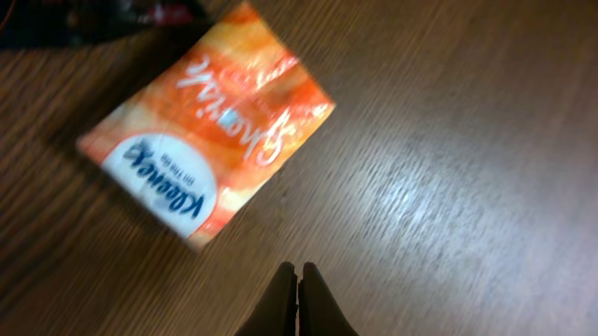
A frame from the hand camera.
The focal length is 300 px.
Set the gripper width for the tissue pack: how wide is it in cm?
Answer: 5.0 cm.
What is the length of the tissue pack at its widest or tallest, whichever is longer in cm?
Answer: 7.3 cm.
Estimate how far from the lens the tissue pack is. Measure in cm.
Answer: 10.2 cm.
